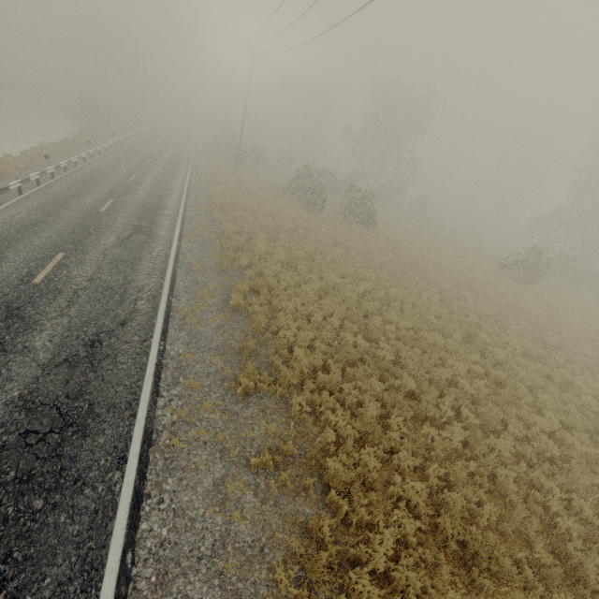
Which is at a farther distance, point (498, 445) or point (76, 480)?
point (498, 445)

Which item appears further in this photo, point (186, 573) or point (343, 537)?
point (343, 537)

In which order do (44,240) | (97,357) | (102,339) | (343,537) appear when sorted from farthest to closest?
(44,240)
(102,339)
(97,357)
(343,537)

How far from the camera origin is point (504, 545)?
5.86 m

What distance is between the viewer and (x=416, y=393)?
29.9ft

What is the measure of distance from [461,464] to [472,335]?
7456mm

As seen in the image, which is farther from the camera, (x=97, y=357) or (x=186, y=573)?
(x=97, y=357)

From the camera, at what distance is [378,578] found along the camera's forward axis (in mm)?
5176

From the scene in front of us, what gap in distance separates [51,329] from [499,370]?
1391 cm

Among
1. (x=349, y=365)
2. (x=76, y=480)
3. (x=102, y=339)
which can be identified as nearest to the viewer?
(x=76, y=480)

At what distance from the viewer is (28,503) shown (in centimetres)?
465

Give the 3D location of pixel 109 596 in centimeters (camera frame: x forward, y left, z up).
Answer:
(406, 258, -403)

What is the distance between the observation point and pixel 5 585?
153 inches

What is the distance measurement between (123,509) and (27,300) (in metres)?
6.79

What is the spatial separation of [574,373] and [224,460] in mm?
14494

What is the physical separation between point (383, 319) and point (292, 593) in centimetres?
985

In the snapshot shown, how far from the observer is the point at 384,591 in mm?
4621

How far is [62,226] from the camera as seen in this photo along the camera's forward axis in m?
12.7

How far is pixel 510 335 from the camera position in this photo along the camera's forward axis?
46.0ft

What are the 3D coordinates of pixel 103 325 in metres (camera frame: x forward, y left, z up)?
(8.34, 5.46, -0.72)

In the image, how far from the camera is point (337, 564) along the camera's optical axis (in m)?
5.11
